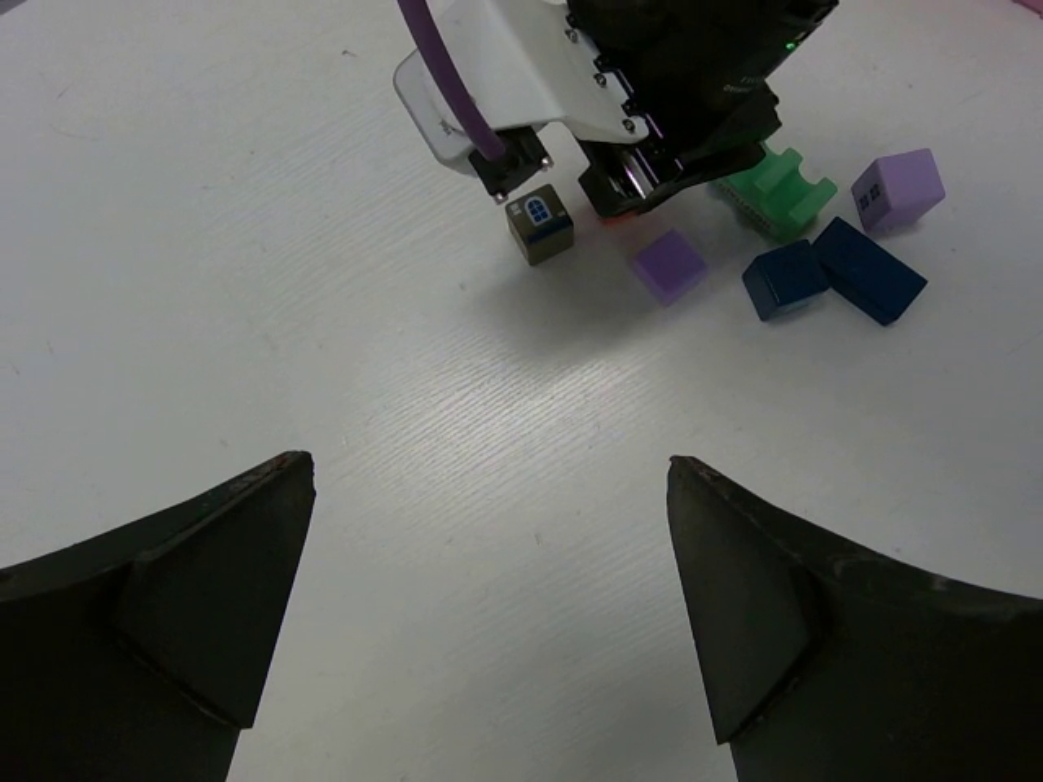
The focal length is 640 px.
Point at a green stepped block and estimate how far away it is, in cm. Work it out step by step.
Position in the image: (773, 194)
Opposite edges: (750, 216), (799, 167)
Span in the image = √((799 - 750)² + (216 - 167)²) = 69 px
Real span ≈ 3.6 cm
Depth = focal length · real span / span in the image = 640 · 3.6 / 69 = 33.4 cm
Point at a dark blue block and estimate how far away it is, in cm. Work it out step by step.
Position in the image: (867, 276)
Opposite edges: (817, 238), (907, 305)
Span in the image = √((907 - 817)² + (305 - 238)²) = 112 px
Real span ≈ 5.9 cm
Depth = focal length · real span / span in the image = 640 · 5.9 / 112 = 33.7 cm
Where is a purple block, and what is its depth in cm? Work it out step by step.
Position in the image: (900, 188)
Opposite edges: (886, 156), (909, 224)
Span in the image = √((909 - 886)² + (224 - 156)²) = 72 px
Real span ≈ 4.1 cm
Depth = focal length · real span / span in the image = 640 · 4.1 / 72 = 36.4 cm
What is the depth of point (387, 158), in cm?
39.5
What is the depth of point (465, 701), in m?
0.336
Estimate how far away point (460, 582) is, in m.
0.347
